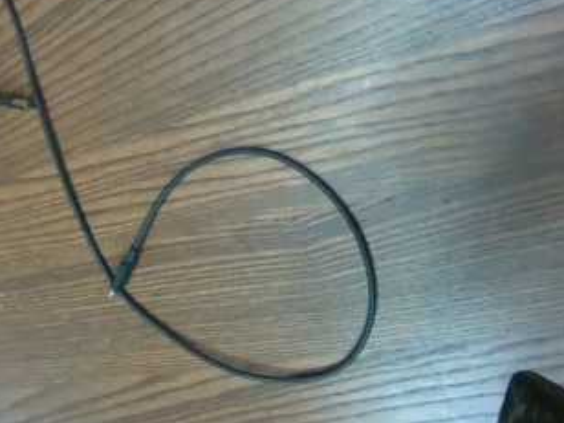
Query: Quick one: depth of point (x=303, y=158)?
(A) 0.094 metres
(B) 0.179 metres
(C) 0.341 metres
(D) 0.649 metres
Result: C
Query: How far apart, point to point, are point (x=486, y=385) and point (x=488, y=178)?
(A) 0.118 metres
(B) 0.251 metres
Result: A
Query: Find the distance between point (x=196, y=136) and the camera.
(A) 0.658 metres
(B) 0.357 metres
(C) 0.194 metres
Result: B
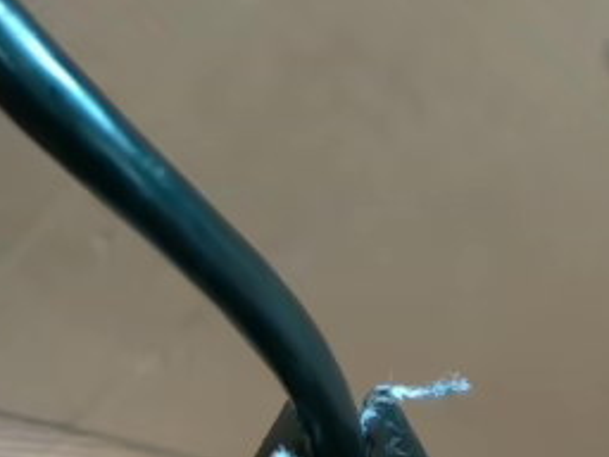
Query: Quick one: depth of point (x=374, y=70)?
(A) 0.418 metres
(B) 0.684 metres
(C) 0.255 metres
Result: A
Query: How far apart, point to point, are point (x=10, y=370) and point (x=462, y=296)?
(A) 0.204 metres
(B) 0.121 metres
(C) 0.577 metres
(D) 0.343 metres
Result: D
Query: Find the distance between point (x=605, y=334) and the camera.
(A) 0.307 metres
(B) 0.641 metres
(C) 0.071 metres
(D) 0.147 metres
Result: B
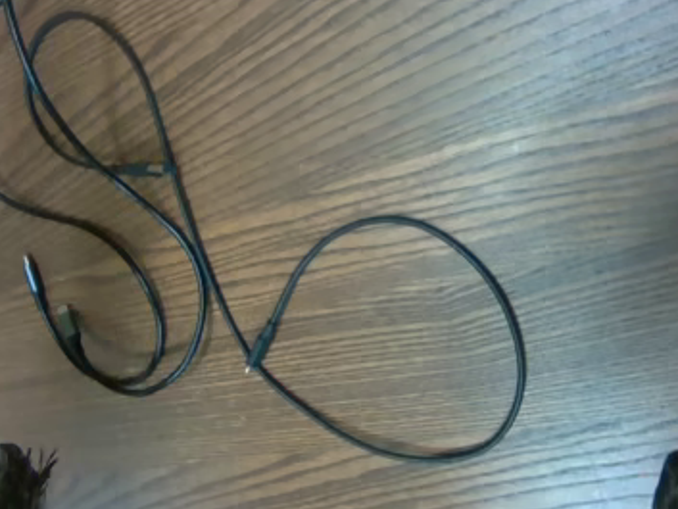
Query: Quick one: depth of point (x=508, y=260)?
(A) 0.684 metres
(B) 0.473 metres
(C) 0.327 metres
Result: C
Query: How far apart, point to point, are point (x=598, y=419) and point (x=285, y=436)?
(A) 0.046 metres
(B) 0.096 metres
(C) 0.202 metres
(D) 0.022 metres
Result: C
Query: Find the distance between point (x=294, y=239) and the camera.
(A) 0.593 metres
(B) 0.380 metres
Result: B
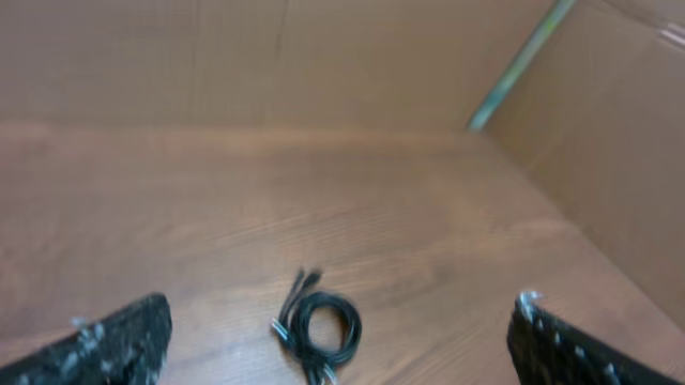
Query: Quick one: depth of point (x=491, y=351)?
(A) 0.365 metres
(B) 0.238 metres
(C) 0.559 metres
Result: C
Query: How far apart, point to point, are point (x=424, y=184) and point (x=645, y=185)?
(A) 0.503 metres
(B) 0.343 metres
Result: A
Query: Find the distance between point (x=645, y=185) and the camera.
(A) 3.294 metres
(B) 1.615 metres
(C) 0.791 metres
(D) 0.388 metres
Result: C
